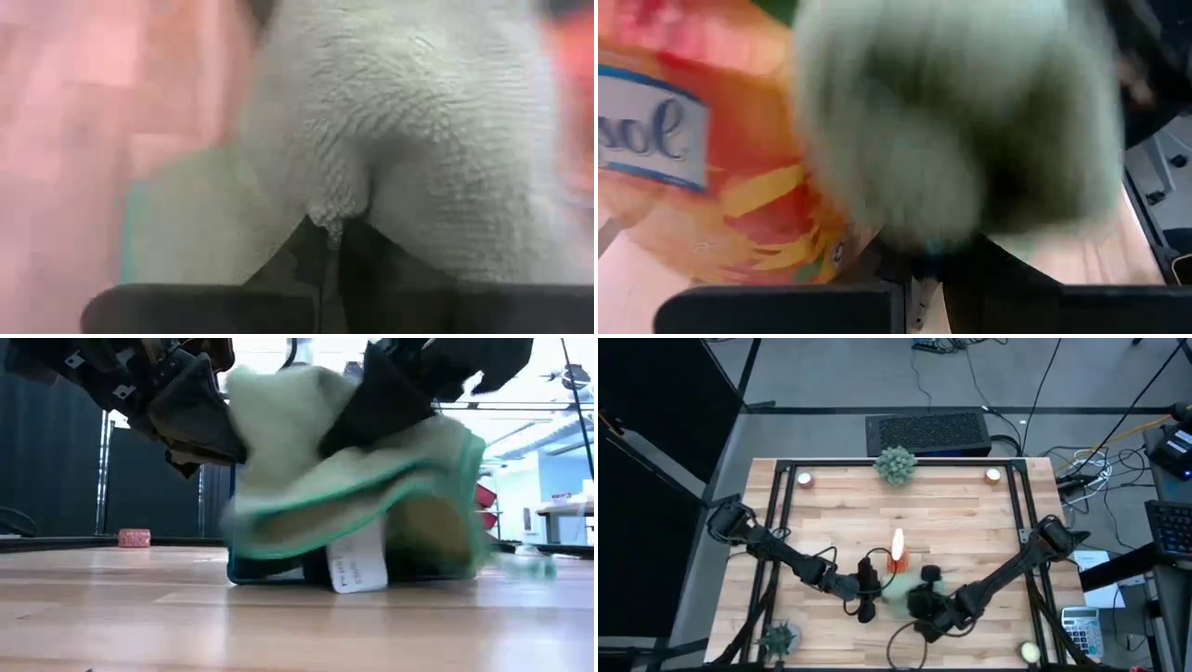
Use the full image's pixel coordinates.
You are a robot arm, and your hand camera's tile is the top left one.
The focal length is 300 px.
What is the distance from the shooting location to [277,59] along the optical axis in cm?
9.5

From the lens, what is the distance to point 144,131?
0.618ft

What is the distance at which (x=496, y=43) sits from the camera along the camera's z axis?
0.083 metres

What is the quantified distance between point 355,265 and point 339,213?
1.7cm

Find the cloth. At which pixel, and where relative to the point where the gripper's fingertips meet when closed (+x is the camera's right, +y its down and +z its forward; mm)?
(324, 212), offset (-3, -6, -20)

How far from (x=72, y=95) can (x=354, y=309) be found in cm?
20.0

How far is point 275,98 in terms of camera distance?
95 mm

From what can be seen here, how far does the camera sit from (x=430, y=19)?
8.3cm

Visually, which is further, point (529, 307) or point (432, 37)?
point (432, 37)

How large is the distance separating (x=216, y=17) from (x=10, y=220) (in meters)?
0.202

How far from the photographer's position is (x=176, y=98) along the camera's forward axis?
0.207 meters

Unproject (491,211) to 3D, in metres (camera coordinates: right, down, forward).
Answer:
(0.051, 0.011, 0.078)

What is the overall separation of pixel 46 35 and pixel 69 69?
1.15 inches

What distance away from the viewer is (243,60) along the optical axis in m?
0.246

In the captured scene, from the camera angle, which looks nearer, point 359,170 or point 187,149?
point 359,170

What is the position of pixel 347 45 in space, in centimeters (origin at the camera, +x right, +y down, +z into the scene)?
(1.3, -3.4, 8.1)

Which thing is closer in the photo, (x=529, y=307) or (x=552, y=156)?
(x=529, y=307)

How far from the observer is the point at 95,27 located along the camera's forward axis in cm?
20.6
